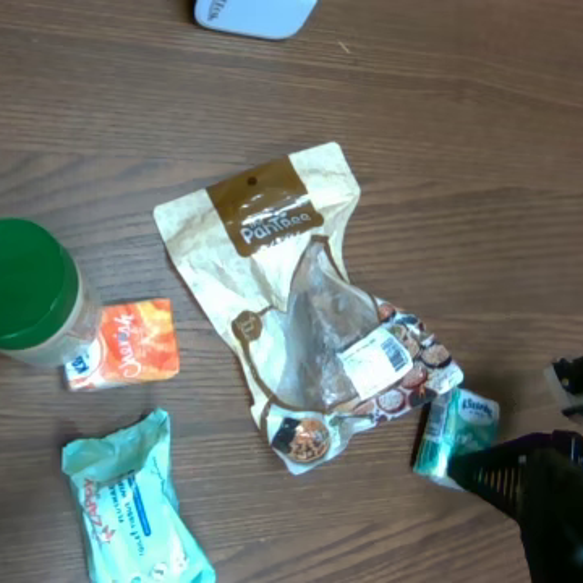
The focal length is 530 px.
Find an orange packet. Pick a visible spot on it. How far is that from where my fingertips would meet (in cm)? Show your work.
Where the fingertips would meet: pixel (215, 478), depth: about 9.5 cm
Orange packet: pixel (125, 342), depth: about 34.2 cm
Ahead = object depth - fingertip depth = 34.2 - 9.5 = 24.7 cm
Right of the fingertips: about -6.1 cm
Down from the fingertips: about -0.1 cm
Straight-line distance = sqrt(ahead^2 + right^2 + down^2) = sqrt(24.7^2 + (-6.1)^2 + (-0.1)^2) = 25.4 cm
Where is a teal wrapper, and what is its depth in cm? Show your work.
Location: (133, 502)
Edge pixels: (81, 526), (177, 498)
Size in the image = sqrt((177 - 81)^2 + (526 - 498)^2) = 100 px
Real size: about 6.2 cm
Distance = focal length * real size / size in the image = 530 * 6.2 / 100 = 32.9 cm
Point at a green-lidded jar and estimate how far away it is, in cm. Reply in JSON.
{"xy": [8, 287], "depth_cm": 26.6}
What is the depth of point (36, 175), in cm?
36.2
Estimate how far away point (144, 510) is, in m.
0.331
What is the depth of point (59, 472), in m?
0.347
